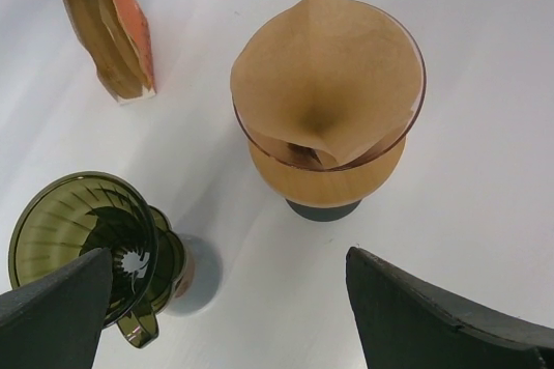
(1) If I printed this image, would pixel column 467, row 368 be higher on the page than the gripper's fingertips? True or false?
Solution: false
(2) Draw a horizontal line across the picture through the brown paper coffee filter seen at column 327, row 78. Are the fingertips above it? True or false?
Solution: false
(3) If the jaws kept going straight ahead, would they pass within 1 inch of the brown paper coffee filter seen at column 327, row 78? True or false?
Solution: false
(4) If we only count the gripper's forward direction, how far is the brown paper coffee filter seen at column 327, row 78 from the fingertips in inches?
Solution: 6.8 inches
